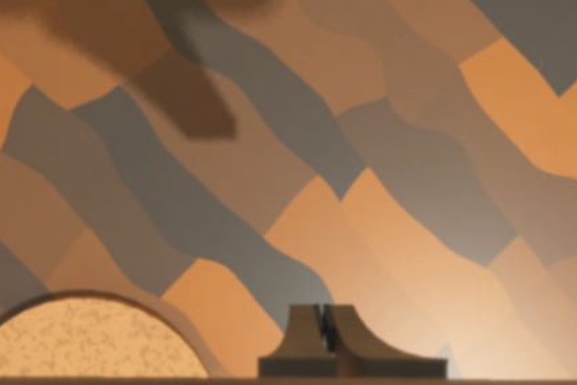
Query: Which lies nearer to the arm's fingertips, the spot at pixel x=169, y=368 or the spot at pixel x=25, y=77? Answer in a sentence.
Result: The closer one is the spot at pixel x=169, y=368.
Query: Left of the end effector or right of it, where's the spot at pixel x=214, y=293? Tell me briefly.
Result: Should be left.
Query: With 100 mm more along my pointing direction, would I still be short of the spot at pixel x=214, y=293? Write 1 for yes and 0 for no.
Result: 0
